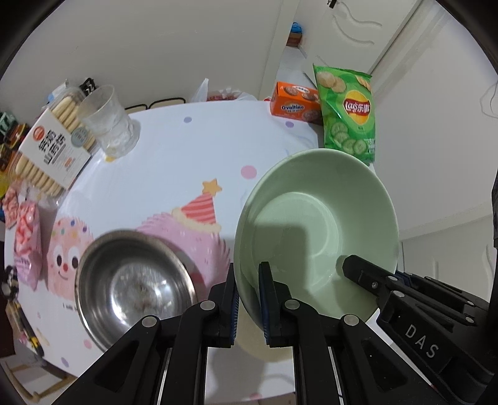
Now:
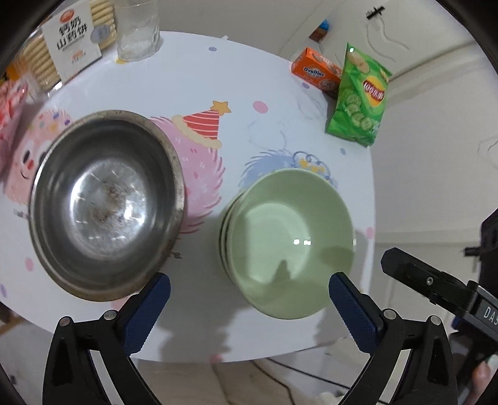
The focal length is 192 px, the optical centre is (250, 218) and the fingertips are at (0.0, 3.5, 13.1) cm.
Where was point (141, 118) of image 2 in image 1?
[143, 236]
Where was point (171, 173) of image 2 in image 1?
[180, 278]
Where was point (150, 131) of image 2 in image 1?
[153, 244]
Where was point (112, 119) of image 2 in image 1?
[120, 238]
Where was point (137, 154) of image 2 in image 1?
[150, 257]
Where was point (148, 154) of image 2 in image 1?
[159, 258]
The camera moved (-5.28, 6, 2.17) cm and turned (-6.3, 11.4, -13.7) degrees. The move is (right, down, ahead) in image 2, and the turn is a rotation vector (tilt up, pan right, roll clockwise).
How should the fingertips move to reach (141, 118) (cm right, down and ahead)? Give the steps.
Match in image 1: (143, 236)
Lens distortion: too large to triangulate
Depth ≈ 14.3 cm
Right of the camera ≈ -10.5 cm
Down from the camera ≈ -9.6 cm
From the fingertips = (right, down, depth) − fingertips = (-10.5, -9.6, 14.3) − (0.0, 3.5, 13.1) = (-10.5, -13.1, 1.2) cm
If I closed now, would that point be between the fingertips? no
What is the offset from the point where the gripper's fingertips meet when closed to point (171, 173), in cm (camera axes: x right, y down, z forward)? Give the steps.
Match in image 1: (180, 278)
Lens distortion: too large to triangulate
Depth ≈ 15.5 cm
Right of the camera ≈ -7.0 cm
Down from the camera ≈ -3.9 cm
From the fingertips = (right, down, depth) − fingertips = (-7.0, -3.9, 15.5) − (0.0, 3.5, 13.1) = (-7.0, -7.4, 2.4) cm
If I closed now, would that point be between the fingertips? no
